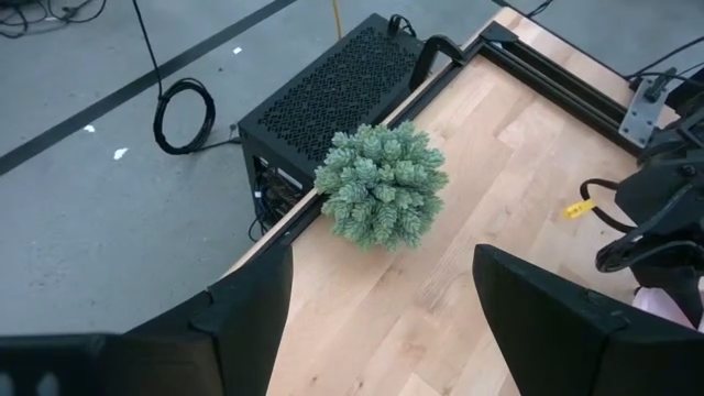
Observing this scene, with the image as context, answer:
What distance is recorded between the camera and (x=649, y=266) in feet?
1.16

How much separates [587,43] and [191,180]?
251.4 centimetres

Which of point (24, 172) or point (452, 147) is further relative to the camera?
point (24, 172)

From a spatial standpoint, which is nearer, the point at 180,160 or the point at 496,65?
the point at 496,65

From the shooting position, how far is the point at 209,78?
1630mm

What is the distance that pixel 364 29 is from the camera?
1.07m

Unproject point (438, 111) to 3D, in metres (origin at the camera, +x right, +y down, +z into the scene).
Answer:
(0.140, -0.151, 0.599)

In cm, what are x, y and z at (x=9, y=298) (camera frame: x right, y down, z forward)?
(-109.0, 30.6, 111.2)

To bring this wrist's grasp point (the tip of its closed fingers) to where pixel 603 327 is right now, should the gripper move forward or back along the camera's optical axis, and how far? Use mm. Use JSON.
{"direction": "back", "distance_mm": 49}

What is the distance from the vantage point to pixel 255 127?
0.86 meters

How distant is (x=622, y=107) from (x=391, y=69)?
22.42 inches

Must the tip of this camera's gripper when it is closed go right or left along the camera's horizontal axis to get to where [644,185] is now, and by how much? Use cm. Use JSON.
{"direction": "right", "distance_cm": 25.2}

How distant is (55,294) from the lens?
3.727 ft

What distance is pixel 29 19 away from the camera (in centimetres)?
161.7

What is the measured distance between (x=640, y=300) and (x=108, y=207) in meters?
1.52

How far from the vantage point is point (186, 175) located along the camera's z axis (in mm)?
1389

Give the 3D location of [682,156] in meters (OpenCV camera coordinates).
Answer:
(0.288, -0.039, 0.310)

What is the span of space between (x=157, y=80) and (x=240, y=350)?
1820mm

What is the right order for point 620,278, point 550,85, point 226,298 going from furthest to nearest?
point 550,85 → point 620,278 → point 226,298

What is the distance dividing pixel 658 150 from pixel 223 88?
5.334 feet

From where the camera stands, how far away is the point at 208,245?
50.37 inches

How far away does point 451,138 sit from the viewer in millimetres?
577

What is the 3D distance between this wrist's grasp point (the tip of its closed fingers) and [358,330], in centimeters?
33.5

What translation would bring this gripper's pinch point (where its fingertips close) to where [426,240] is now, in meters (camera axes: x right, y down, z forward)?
(0.087, 0.034, 0.376)

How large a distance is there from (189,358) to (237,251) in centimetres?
130.4

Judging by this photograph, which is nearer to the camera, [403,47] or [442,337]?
[442,337]

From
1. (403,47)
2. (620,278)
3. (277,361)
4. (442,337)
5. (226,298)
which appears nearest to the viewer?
(226,298)
